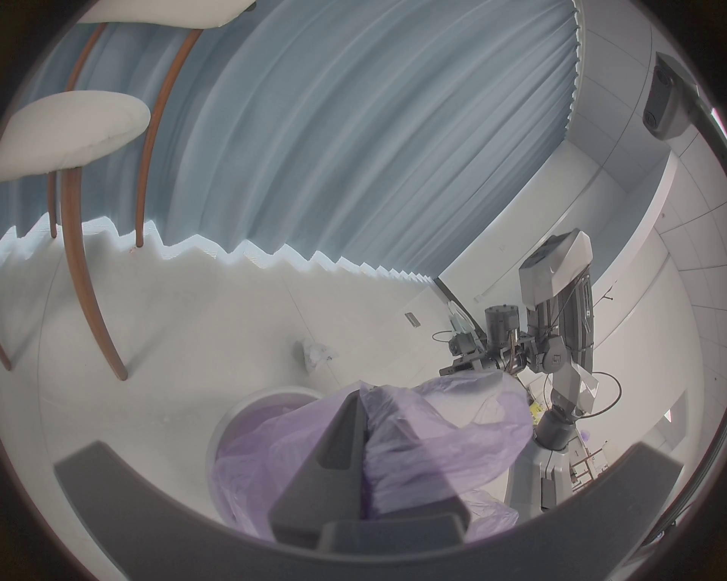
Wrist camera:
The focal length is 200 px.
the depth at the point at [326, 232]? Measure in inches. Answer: Approximately 33.0 inches.
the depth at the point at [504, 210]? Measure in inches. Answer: Approximately 75.8 inches.
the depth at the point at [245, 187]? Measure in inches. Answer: Approximately 19.5 inches.
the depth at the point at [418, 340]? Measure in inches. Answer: Approximately 44.6 inches.
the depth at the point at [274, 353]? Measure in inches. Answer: Approximately 20.6 inches.
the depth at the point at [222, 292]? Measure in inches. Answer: Approximately 20.9 inches.
